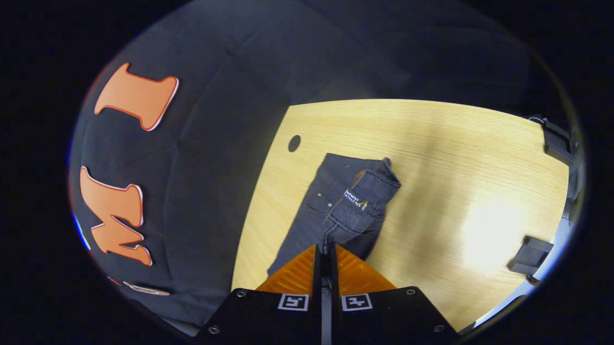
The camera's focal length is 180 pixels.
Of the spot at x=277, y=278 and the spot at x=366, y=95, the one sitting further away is the spot at x=366, y=95.
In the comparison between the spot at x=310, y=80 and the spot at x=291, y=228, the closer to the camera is the spot at x=291, y=228.
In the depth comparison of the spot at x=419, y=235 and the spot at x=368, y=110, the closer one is the spot at x=419, y=235.
